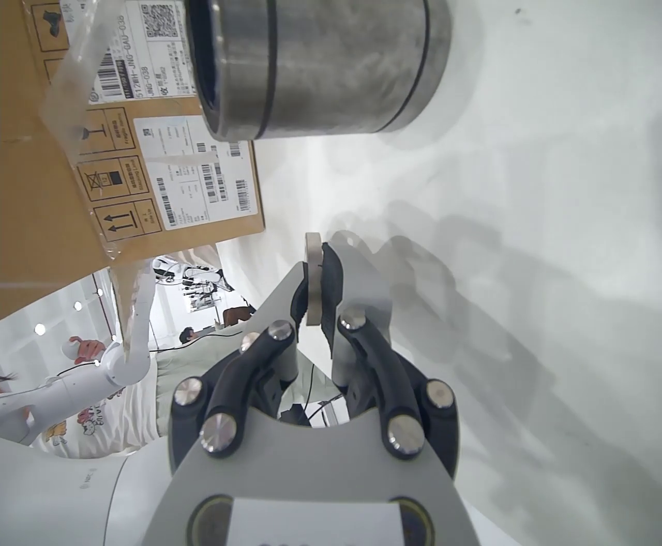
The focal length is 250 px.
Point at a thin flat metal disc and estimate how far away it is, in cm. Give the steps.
Location: (312, 259)
Opposite edges: (314, 232), (315, 325)
Span in pixels = √((315 - 314)² + (325 - 232)²) = 93 px
True span ≈ 4.6 cm
Depth = focal length · true span / span in pixels = 250 · 4.6 / 93 = 12.4 cm
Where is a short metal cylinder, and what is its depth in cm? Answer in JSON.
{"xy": [320, 66], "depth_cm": 6.7}
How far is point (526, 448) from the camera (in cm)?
8.8
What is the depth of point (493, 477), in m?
0.107
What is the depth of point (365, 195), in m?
0.129
